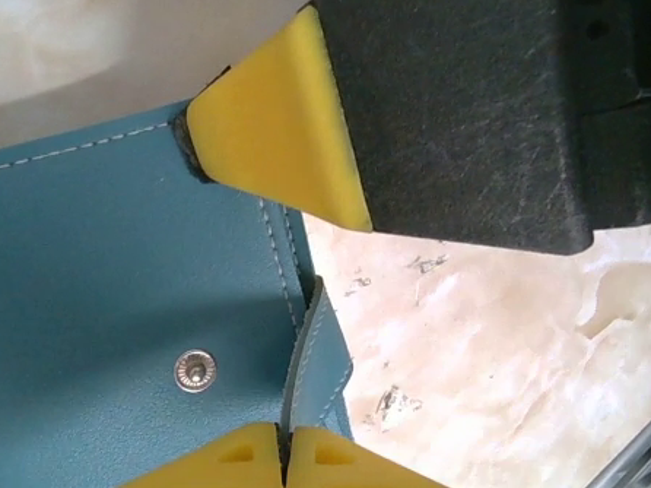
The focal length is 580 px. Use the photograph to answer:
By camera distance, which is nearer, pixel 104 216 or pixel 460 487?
pixel 104 216

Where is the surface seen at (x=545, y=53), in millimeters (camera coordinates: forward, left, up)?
(73, -27, 23)

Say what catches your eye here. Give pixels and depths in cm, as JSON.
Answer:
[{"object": "soft teal-blue card holder", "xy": [73, 288], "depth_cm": 10.8}]

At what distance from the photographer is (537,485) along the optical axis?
23.1 cm

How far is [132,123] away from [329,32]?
4.9cm

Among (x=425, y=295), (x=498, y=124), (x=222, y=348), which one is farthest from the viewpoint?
(x=425, y=295)

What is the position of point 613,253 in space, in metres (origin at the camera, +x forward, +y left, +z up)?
(0.227, -0.109, -0.004)

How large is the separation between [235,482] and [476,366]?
142 mm

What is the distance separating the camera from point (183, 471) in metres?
0.073

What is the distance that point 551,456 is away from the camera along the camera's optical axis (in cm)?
23.2

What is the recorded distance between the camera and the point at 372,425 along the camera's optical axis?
0.584ft

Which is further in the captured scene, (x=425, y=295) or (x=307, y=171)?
(x=425, y=295)

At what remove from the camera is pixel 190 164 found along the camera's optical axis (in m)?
0.119

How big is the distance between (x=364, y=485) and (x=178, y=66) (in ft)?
0.316

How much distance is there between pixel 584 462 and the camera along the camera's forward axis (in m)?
0.245

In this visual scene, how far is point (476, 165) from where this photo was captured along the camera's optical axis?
0.082m

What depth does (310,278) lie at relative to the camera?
137 millimetres

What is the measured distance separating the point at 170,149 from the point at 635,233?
19.2cm
